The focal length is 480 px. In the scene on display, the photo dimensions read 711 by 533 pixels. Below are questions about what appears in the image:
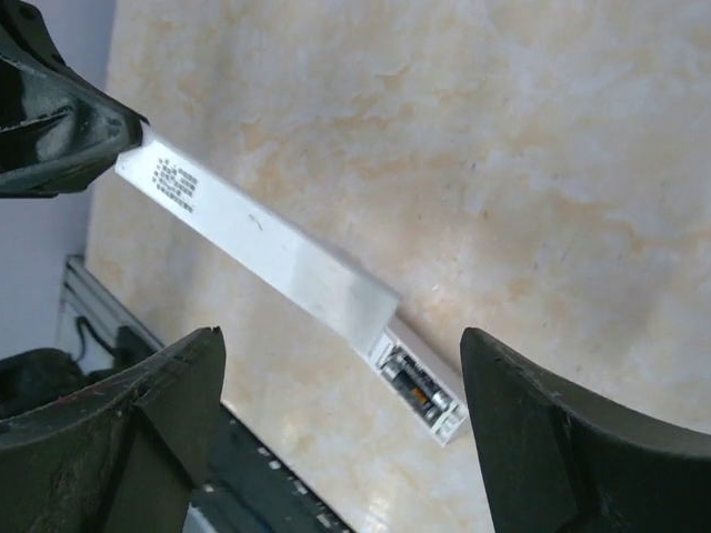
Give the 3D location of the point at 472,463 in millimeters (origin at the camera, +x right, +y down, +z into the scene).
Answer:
(69, 115, 280)

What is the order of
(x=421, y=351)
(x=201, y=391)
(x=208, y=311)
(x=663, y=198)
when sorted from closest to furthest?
1. (x=201, y=391)
2. (x=663, y=198)
3. (x=421, y=351)
4. (x=208, y=311)

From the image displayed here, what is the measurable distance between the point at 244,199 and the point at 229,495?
1.119 ft

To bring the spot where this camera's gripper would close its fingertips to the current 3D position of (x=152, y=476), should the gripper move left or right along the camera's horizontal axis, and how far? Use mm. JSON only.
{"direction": "left", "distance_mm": 35}

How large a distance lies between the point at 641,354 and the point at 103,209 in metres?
0.617

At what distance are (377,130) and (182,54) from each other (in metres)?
0.278

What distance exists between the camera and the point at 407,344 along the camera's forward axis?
0.286 metres

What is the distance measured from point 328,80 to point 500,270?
0.190m

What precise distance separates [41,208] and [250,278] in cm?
43.3

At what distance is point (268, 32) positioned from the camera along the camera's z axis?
1.291ft

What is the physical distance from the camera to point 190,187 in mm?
208

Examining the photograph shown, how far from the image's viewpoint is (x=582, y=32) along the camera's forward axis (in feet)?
0.773

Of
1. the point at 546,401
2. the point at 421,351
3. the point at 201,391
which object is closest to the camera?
the point at 546,401

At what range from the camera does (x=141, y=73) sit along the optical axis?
21.32 inches

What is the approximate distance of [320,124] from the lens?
356 mm

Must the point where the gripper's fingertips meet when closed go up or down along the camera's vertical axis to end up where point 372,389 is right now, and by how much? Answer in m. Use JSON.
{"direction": "down", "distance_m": 0.063}

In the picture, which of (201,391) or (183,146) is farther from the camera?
(183,146)

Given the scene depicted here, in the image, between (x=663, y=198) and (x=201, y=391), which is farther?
(x=663, y=198)

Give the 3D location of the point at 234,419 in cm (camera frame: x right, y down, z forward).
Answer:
(-11.0, 14.0, 43.7)

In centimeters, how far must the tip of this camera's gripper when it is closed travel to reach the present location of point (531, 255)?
14.7

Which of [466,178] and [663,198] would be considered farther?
[466,178]

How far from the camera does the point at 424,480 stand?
0.302m

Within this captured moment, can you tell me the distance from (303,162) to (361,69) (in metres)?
0.081

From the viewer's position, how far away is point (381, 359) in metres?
0.294

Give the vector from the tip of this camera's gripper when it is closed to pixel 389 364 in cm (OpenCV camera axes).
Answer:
(2.5, 3.8, 14.2)

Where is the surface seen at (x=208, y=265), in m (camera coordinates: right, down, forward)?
(-0.141, 0.000, 0.459)

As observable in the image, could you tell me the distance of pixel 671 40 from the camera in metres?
0.211
